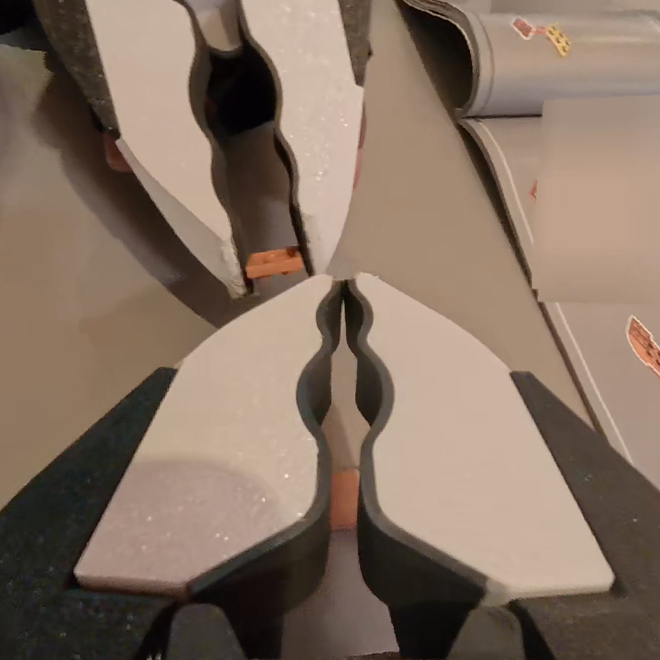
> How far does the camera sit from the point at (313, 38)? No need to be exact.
I'd estimate 16 centimeters.
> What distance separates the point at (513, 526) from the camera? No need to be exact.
It's about 7 centimeters away.
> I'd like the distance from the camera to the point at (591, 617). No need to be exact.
That's 6 centimeters.
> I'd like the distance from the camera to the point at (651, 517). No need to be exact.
Looks like 7 centimeters.
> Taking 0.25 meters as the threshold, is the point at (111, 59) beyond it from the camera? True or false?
False
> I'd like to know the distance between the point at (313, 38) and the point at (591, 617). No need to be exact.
Around 15 centimeters.
